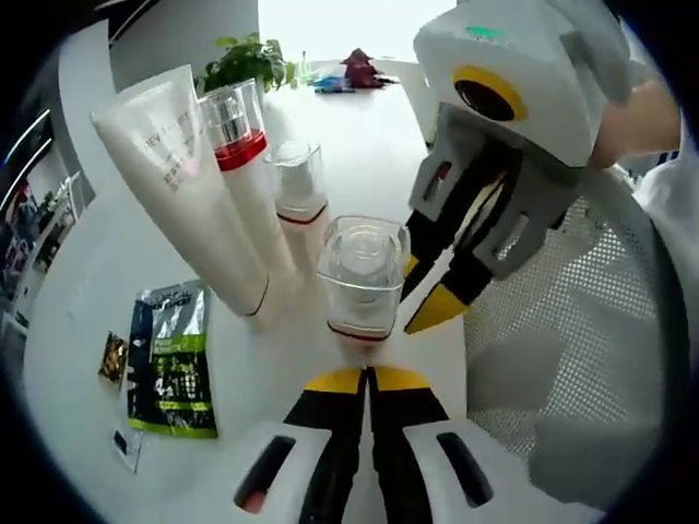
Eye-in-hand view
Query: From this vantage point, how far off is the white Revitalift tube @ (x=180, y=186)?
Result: Approximately 7.4 cm.
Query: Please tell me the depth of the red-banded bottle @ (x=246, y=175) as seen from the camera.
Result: Approximately 11.8 cm.
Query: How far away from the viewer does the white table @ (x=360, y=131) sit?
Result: Approximately 43.9 cm.
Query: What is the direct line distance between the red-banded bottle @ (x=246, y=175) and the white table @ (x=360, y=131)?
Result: Approximately 40.1 cm.
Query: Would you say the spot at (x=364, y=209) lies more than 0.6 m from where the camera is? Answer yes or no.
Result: No.
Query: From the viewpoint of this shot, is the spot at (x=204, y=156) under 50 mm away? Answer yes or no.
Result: No.
